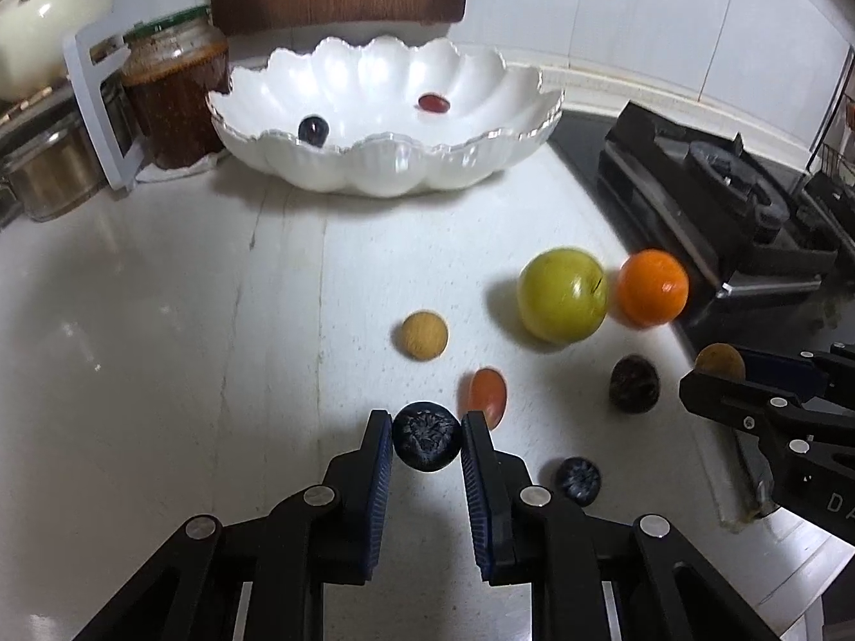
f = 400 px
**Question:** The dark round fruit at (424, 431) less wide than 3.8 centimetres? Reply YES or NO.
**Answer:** YES

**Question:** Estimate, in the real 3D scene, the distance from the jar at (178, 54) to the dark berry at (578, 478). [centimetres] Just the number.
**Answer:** 38.9

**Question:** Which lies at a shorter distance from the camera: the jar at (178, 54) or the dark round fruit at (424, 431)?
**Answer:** dark round fruit

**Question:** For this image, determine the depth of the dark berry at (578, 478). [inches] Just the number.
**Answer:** 5.7

